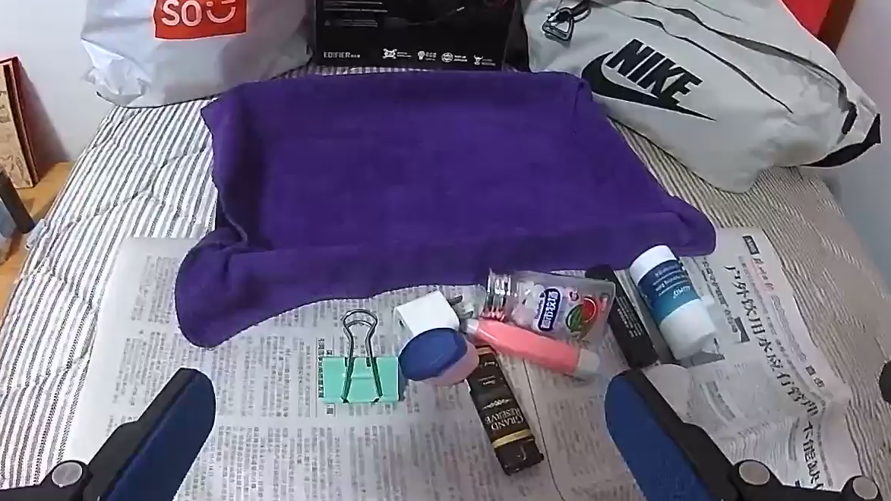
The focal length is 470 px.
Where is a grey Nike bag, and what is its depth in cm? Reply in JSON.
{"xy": [686, 50], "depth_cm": 37.1}
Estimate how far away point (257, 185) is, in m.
0.340
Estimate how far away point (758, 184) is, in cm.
43.2
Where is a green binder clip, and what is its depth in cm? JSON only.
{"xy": [352, 379], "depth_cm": 24.3}
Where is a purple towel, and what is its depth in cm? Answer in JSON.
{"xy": [365, 184], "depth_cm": 35.6}
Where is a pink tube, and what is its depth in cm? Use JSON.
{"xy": [517, 341], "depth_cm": 26.7}
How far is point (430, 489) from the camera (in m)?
0.213
